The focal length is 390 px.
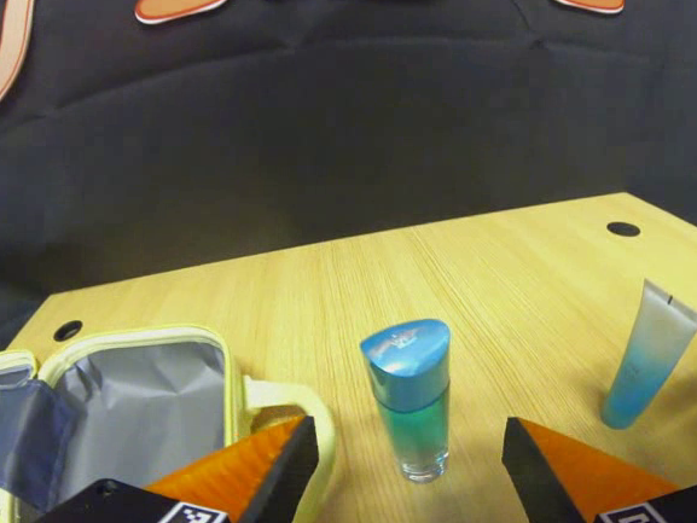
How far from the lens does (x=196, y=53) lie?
38.3 centimetres

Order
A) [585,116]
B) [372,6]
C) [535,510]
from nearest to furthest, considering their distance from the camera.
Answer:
[535,510], [372,6], [585,116]

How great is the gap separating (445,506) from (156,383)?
0.921 feet

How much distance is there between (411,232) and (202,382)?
373 mm

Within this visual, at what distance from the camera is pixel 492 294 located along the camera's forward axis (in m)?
0.400

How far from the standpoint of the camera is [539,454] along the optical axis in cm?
9.8

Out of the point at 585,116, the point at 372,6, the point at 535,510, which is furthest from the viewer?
the point at 585,116

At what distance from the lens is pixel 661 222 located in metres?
0.476

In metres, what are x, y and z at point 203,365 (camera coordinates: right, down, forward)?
(-0.134, 0.104, 0.321)

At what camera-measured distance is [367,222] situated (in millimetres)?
565

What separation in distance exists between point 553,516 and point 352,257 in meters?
0.460

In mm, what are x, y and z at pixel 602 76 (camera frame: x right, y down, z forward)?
(369, -325, 428)

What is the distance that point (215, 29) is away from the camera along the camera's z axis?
1.202 feet

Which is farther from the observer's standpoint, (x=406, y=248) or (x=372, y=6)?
(x=406, y=248)

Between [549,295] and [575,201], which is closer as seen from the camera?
[549,295]

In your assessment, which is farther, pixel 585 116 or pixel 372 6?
pixel 585 116

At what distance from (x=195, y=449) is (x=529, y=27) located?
651 millimetres

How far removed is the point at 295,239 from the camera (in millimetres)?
570

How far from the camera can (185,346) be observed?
0.317 m

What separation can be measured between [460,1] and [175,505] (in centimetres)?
54.4

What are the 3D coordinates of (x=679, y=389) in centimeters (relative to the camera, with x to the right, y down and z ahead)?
(27.3, 12.7, 22.0)

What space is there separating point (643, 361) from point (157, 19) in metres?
0.601

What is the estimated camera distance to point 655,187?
21.92 inches
